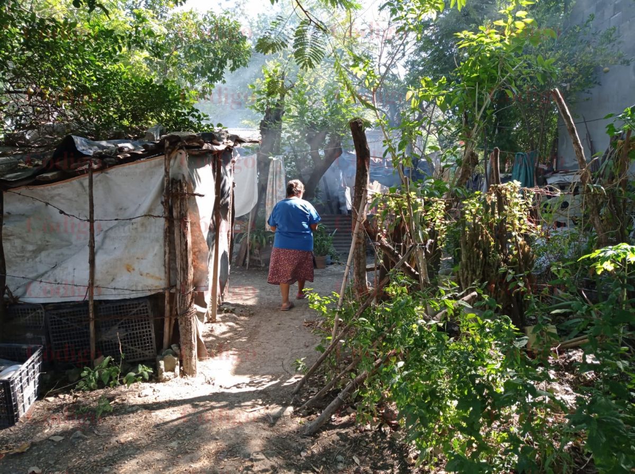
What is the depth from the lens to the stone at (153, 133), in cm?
485.9
